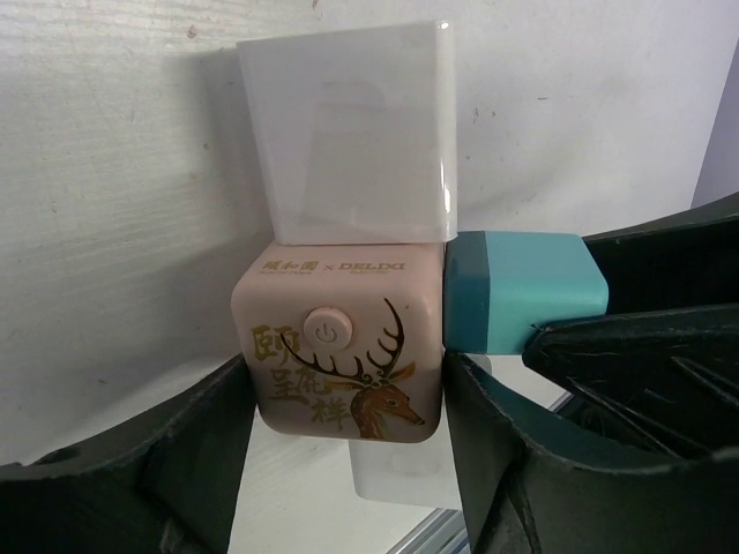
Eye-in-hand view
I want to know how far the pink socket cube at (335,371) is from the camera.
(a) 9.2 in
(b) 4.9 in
(b) 4.9 in
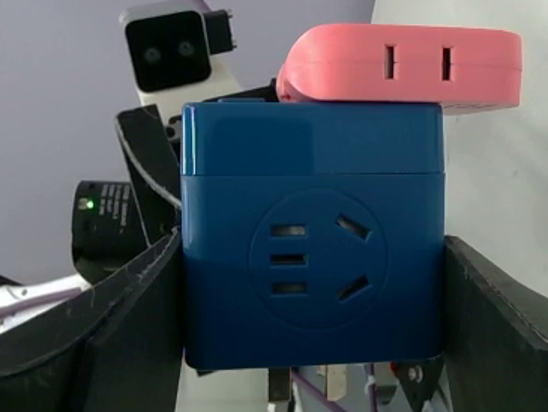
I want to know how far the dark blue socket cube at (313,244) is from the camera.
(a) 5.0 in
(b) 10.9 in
(a) 5.0 in
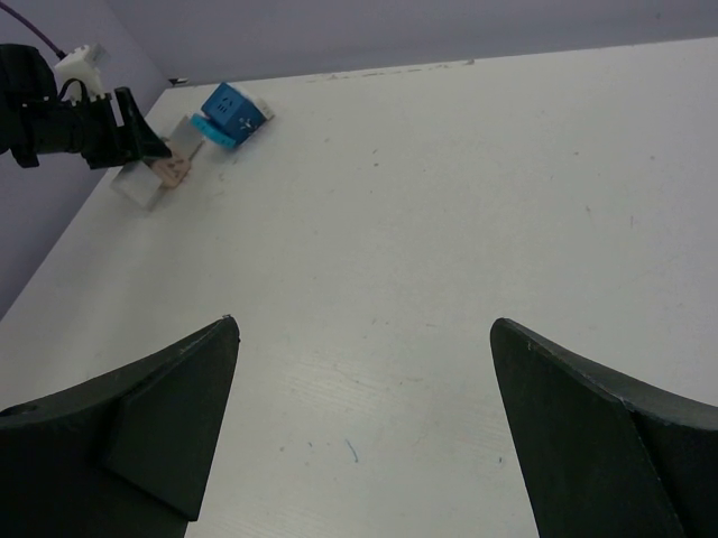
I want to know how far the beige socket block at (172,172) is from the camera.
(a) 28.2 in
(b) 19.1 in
(a) 28.2 in
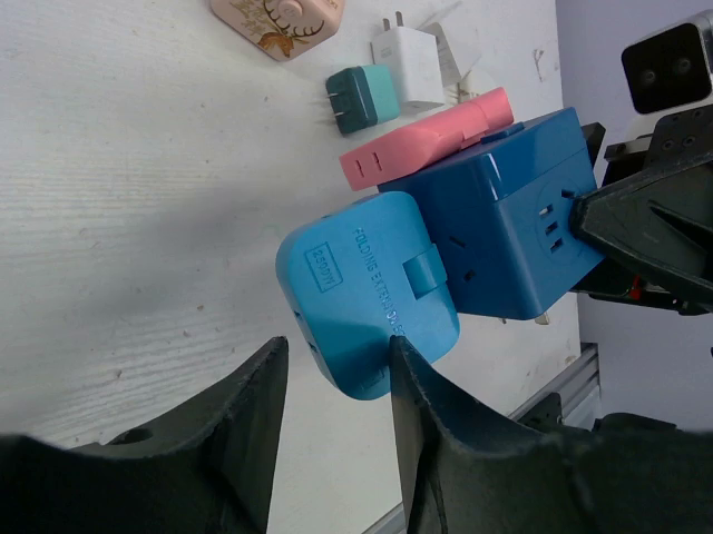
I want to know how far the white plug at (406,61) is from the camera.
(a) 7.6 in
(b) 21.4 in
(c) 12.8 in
(c) 12.8 in
